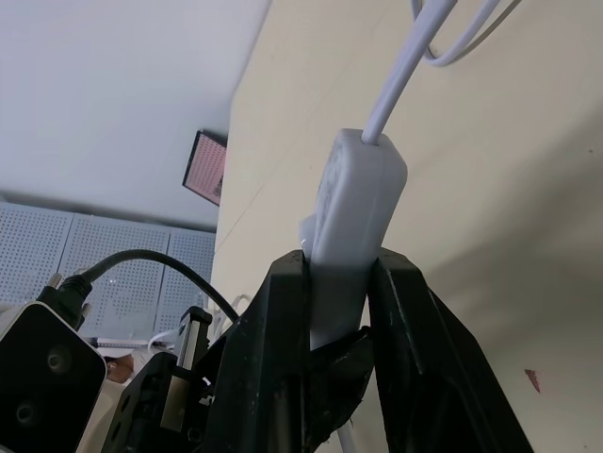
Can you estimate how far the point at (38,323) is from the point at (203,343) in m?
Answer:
0.063 m.
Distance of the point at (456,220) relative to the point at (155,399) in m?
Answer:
0.132 m.
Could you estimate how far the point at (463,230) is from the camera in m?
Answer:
0.146 m.
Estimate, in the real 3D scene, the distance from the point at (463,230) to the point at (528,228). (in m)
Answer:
0.027 m.
